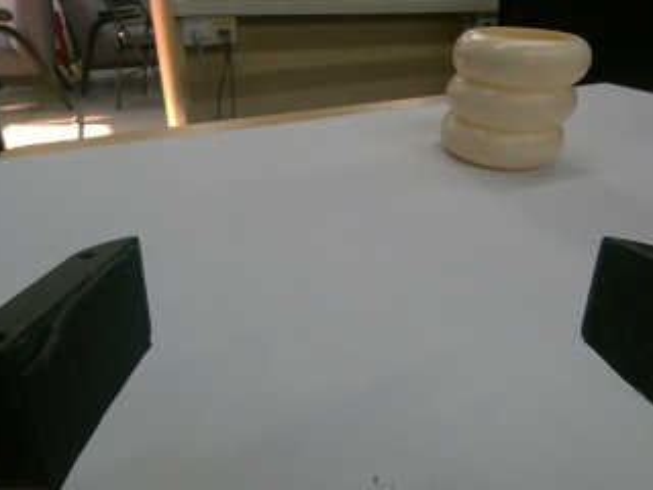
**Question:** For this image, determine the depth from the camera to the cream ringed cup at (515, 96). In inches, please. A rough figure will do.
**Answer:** 13 in.

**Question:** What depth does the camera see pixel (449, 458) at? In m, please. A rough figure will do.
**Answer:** 0.16 m.

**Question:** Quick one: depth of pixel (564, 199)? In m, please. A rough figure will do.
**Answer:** 0.33 m.

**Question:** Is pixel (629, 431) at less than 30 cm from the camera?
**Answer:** Yes.

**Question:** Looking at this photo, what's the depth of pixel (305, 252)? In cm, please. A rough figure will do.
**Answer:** 27 cm.

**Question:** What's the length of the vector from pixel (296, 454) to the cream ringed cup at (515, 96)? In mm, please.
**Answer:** 303 mm.

